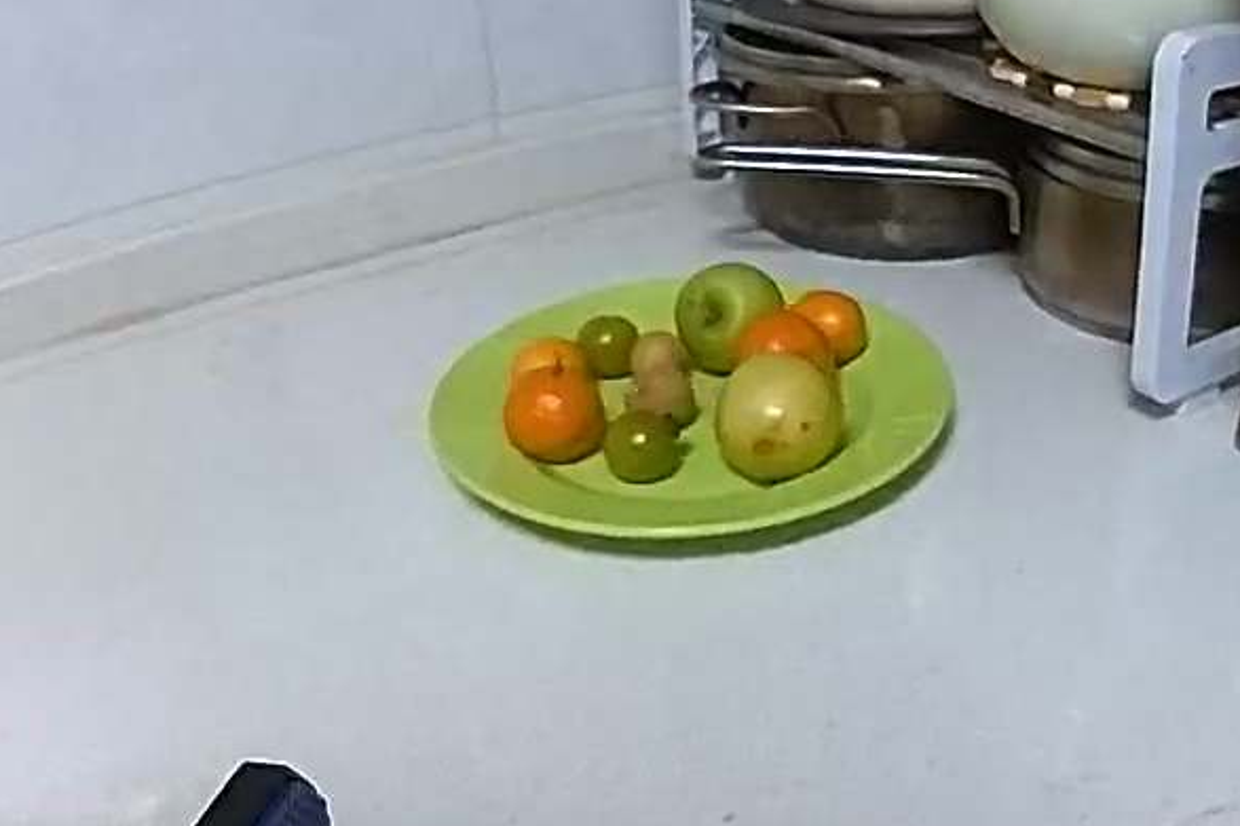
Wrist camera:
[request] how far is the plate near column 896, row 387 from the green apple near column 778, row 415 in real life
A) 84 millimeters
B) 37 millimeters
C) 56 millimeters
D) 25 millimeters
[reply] A
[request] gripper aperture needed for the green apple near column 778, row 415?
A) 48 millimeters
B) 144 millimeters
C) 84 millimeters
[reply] A
